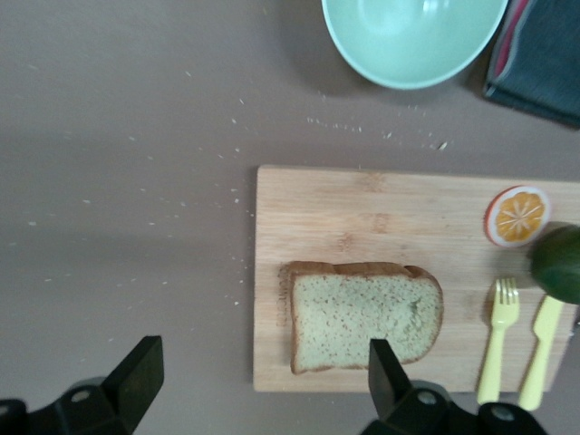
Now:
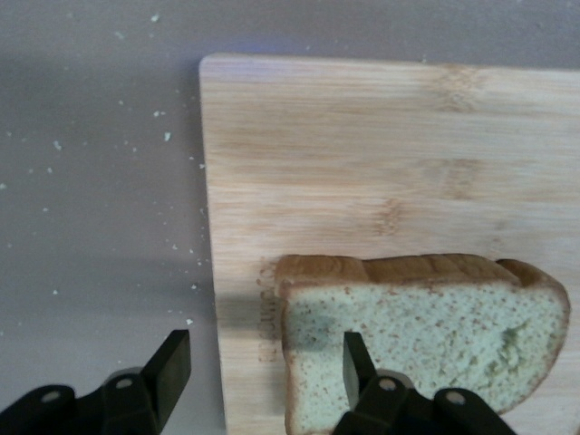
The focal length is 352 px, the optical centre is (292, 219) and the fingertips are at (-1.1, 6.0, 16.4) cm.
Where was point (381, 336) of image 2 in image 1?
[343, 305]
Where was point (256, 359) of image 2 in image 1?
[275, 324]
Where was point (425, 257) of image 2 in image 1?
[365, 263]
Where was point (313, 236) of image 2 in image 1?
[307, 251]
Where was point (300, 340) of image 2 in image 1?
[300, 306]
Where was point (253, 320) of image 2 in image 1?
[274, 299]
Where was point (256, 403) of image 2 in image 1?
[273, 356]
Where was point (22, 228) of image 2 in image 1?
[156, 245]
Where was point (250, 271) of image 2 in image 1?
[274, 269]
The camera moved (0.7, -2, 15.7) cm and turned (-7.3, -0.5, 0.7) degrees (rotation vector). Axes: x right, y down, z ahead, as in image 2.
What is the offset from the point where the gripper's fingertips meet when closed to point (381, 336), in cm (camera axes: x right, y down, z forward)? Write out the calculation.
In image 1: (343, 305)
Lens distortion: small
Corrected for the turn = (343, 305) rotated by (7.3, 0.5, -0.7) degrees = (346, 258)
Parallax in y = 258 - 336 = -78 px
Pixels from centre = 258 - 219 = 39 px
Depth = (focal length × move down - pixels from centre × move ahead) / parallax = (352 × (-2) - 39 × 15.7) / (-78) = (-704 - 612.3) / (-78) = -1316.3 / (-78) = 16.9 cm
Right of the camera = (x - centre x) × depth / focal length = (381 - 292) × 16.9 / 352 = 4.3 cm
Down from the camera = (y - centre y) × depth / focal length = (336 - 219) × 16.9 / 352 = 5.6 cm
From the fingertips = (right, down, depth) - fingertips = (4.3, 5.6, 16.9) - (-1.1, 6.0, 16.4) = (5.4, -0.4, 0.5) cm
Would closing now pinch that exact spot? no
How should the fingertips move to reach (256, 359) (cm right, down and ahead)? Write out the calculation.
In image 1: (275, 324)
Lens distortion: small
Corrected for the turn = (275, 324) rotated by (7.3, 0.5, -0.7) degrees = (280, 277)
Parallax in y = 277 - 359 = -82 px
Pixels from centre = 277 - 219 = 58 px
Depth = (focal length × move down - pixels from centre × move ahead) / parallax = (352 × (-2) - 58 × 15.7) / (-82) = (-704 - 910.6) / (-82) = -1614.6 / (-82) = 19.7 cm
Right of the camera = (x - centre x) × depth / focal length = (256 - 292) × 19.7 / 352 = -2.0 cm
Down from the camera = (y - centre y) × depth / focal length = (359 - 219) × 19.7 / 352 = 7.8 cm
From the fingertips = (right, down, depth) - fingertips = (-2.0, 7.8, 19.7) - (-1.1, 6.0, 16.4) = (-0.9, 1.8, 3.3) cm
Would closing now pinch that exact spot? no
